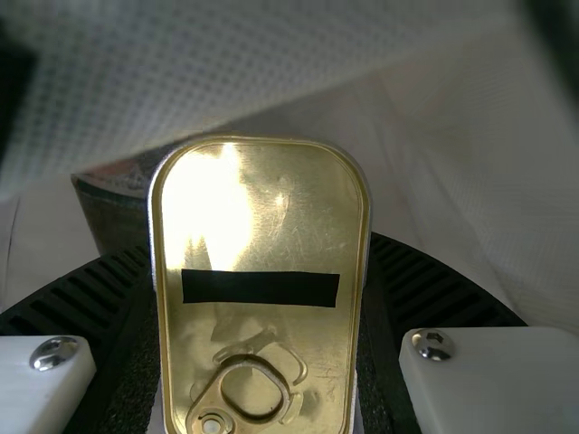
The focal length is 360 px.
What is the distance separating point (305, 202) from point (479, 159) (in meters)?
0.220

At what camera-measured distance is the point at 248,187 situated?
0.089 meters

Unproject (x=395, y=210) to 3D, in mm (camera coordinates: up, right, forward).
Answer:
(5, 75, 254)

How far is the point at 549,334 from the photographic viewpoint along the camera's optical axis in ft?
0.205

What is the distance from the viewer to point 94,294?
0.085 meters

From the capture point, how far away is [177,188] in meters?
0.087

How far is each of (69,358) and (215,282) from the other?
0.037 m

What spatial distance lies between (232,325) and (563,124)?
287 millimetres

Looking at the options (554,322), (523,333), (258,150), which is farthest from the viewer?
(554,322)

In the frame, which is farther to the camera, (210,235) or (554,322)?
(554,322)

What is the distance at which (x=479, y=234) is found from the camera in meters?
0.239

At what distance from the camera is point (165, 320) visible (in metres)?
0.092

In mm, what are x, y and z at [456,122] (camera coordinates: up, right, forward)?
(73, 128, 272)

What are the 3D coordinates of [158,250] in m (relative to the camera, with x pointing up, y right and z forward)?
(-0.008, -0.033, 0.090)

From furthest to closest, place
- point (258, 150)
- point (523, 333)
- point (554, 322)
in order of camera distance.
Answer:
1. point (554, 322)
2. point (258, 150)
3. point (523, 333)

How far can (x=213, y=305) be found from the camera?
0.093 meters

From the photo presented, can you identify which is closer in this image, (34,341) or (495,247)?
(34,341)

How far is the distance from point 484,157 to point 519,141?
0.094 feet

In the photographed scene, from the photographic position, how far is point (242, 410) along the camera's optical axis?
0.319 feet

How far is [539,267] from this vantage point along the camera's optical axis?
0.743 ft

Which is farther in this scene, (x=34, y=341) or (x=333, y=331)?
(x=333, y=331)

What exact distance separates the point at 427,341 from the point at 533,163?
0.247 meters

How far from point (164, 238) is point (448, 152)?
0.237m
